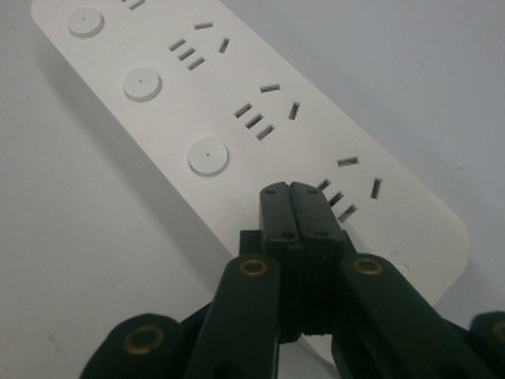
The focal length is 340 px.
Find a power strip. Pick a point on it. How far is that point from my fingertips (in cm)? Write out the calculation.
Where the fingertips would meet: at (277, 209), depth ≈ 11.2 cm
Power strip: at (237, 130), depth ≈ 12.9 cm
Ahead = object depth - fingertip depth = 12.9 - 11.2 = 1.7 cm
Right of the fingertips ≈ -1.4 cm
Down from the fingertips ≈ -2.9 cm
Total distance = √(ahead² + right² + down²) = √(1.7² + (-1.4)² + (-2.9)²) = 3.6 cm
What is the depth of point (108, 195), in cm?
15.5
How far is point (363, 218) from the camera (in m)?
0.116
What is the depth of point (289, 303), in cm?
7.6
